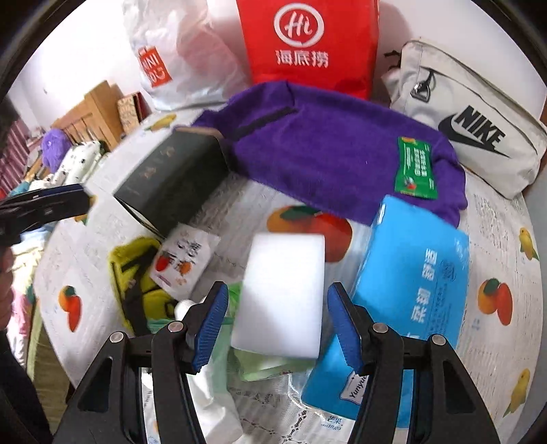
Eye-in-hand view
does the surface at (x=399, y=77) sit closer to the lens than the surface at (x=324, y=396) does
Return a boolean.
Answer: false
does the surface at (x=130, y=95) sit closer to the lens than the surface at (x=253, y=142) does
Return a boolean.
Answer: false
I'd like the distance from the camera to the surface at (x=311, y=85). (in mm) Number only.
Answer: 302
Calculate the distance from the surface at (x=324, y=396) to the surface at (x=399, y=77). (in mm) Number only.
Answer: 422
